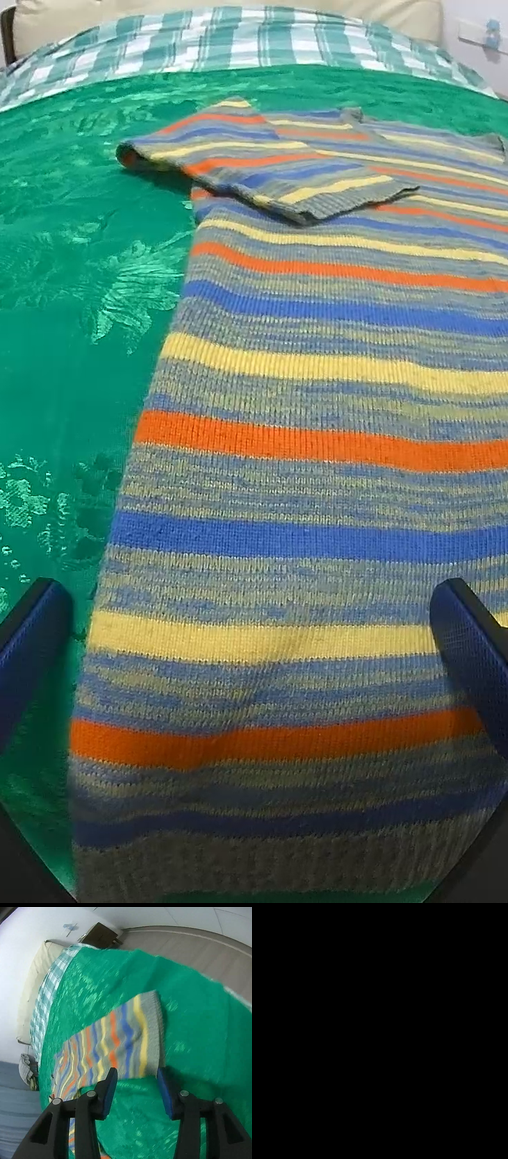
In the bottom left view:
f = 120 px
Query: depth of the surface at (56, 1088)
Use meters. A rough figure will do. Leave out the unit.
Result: 0.43
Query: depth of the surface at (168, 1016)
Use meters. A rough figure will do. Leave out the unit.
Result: 0.14
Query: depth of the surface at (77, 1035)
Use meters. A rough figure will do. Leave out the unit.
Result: 0.28
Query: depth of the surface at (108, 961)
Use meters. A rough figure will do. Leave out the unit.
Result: 0.27
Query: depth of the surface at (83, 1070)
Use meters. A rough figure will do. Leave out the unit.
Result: 0.24
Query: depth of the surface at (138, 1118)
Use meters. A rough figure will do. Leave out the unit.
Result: 0.13
